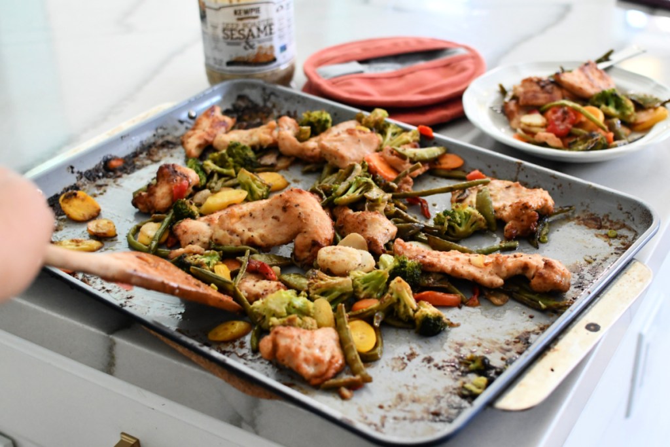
Can u tell how long the red pot holder at <396, 77> is
(Unit: centimetres) Roughly is fine. Use a full sentence. Tip to tip, the red pot holder at <396, 77> measures about 18 centimeters.
